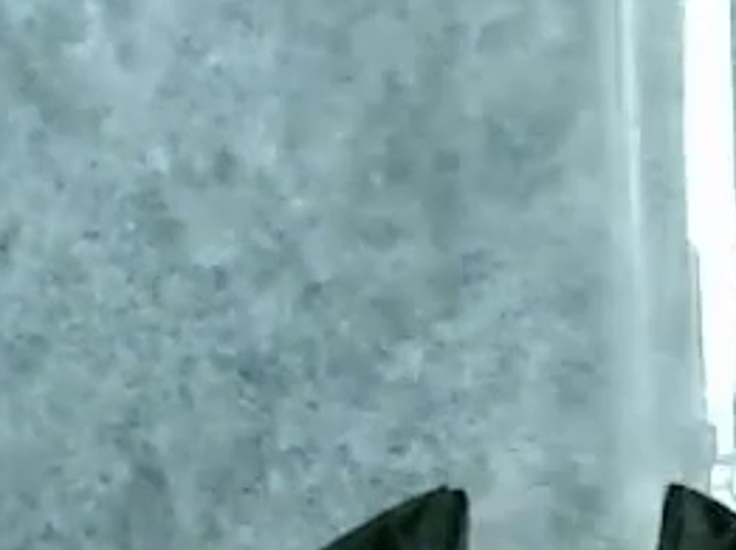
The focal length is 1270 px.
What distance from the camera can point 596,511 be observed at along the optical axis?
0.438 ft

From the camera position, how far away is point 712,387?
131 millimetres

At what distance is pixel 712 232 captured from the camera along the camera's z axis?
12.7 centimetres

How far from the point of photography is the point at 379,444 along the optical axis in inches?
5.20

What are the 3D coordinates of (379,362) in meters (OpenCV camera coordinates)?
(0.001, 0.009, 0.130)

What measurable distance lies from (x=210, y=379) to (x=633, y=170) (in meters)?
0.047

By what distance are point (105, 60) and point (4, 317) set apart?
27 millimetres

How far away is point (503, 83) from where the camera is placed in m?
0.124

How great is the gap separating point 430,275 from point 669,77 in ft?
0.102

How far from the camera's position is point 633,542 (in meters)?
0.134

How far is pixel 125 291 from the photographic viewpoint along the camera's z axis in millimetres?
129

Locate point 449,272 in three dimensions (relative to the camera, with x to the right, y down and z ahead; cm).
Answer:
(0.8, 0.0, 12.8)

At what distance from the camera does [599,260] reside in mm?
128

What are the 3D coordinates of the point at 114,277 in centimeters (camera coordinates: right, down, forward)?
(-2.4, 0.0, 12.9)

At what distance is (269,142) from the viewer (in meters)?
0.125

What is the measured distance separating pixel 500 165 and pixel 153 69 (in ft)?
0.110

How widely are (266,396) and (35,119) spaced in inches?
1.34

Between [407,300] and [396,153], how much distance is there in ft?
0.049
